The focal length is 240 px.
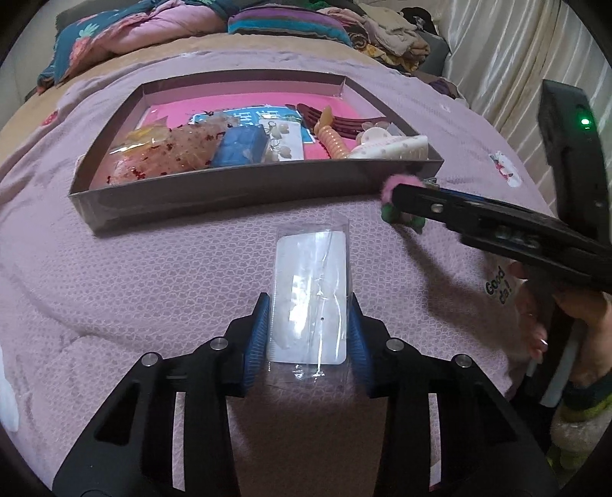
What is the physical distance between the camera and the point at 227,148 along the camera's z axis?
0.466 ft

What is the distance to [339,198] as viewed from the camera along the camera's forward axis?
6.87 inches

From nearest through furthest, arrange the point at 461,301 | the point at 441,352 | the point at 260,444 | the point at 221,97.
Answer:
the point at 260,444 < the point at 441,352 < the point at 461,301 < the point at 221,97

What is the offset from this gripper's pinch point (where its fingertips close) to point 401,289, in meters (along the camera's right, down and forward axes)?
(0.063, -0.005, 0.013)

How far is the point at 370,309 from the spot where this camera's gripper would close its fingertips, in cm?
3.9

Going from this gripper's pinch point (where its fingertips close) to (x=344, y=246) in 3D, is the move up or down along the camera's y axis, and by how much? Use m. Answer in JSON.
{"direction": "up", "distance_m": 0.033}

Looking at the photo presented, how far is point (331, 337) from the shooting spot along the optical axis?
105 mm

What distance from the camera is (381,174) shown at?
168 mm

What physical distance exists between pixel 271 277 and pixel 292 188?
6.1cm

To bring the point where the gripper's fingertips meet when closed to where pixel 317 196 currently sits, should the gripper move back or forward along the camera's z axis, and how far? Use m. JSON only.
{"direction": "forward", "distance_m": 0.039}

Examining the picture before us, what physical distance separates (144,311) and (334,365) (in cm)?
10.6

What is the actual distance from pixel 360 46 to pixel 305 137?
157.1 centimetres

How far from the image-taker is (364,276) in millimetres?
143

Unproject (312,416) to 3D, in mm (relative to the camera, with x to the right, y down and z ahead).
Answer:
(3, 84, 92)

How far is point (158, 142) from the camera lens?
0.455ft

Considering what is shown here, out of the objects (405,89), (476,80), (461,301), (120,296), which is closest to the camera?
(120,296)

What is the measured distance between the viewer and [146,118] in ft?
0.69

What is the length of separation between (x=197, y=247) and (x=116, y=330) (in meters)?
0.07

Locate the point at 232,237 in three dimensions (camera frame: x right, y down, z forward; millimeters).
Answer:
(-45, -4, 140)

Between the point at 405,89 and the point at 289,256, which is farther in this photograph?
the point at 405,89

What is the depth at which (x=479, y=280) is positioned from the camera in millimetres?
161

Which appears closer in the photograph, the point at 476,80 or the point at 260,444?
the point at 260,444

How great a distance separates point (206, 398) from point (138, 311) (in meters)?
0.08

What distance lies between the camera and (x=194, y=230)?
0.451ft

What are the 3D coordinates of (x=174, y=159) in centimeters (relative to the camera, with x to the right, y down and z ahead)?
(-8.5, -5.5, 13.0)

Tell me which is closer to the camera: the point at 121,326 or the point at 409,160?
the point at 121,326

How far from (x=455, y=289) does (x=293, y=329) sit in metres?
0.13
